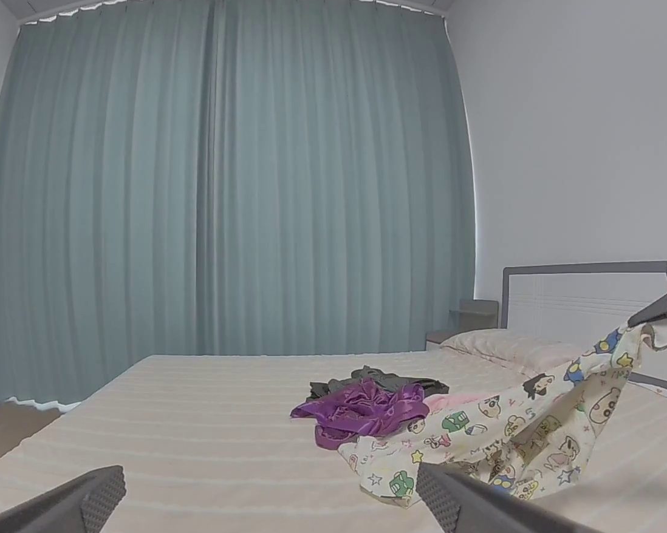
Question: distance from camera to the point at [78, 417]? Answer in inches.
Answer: 22.6 in

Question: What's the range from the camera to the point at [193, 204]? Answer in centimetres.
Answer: 166.8 cm

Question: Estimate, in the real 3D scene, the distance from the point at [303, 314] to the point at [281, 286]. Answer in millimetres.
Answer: 206 mm

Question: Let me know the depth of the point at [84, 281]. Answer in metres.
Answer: 1.492 m

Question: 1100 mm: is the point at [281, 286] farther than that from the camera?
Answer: Yes

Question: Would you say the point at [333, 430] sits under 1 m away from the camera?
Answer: Yes

